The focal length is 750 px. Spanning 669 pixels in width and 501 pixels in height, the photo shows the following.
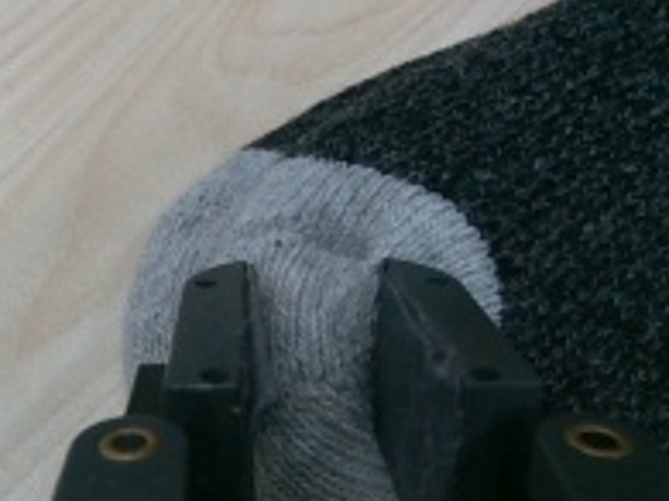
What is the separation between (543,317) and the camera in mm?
110

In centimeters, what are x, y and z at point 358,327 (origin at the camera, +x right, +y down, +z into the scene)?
(0.3, 1.0, 9.6)

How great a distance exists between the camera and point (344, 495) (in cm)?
9.2

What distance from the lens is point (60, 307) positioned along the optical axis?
13.8cm

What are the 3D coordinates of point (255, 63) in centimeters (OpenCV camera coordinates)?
(-1.8, -4.1, 16.3)

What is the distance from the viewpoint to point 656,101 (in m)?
0.136

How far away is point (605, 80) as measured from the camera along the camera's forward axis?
138 mm

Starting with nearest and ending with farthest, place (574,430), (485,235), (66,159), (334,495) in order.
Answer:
(574,430)
(334,495)
(485,235)
(66,159)

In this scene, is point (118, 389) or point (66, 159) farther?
point (66, 159)

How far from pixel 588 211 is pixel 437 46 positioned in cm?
6.1

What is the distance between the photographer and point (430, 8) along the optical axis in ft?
0.556

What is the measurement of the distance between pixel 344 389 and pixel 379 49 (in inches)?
3.69

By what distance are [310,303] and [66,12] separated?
4.53 inches

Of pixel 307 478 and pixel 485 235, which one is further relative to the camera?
pixel 485 235

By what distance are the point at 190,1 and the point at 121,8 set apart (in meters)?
0.016

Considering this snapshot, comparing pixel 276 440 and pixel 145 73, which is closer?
pixel 276 440

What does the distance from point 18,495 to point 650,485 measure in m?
0.102

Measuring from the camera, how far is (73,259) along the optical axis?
142 mm

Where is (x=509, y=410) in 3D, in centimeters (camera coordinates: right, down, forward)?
(1.7, 1.5, 7.3)

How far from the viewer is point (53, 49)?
6.55 inches

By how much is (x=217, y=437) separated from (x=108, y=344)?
2.68 inches

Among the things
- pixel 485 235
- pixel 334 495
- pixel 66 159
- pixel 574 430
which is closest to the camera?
pixel 574 430

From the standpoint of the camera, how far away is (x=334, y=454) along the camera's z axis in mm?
92
